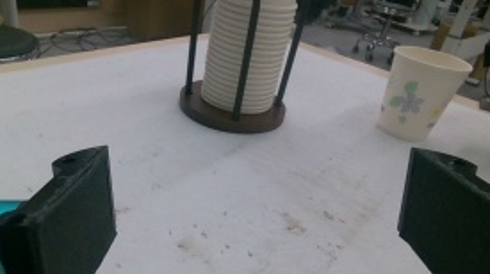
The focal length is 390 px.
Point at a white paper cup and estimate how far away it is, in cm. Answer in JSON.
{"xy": [428, 72], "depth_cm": 35.1}
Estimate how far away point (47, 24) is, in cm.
244.8
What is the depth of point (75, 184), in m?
0.08
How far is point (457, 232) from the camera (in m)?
0.08
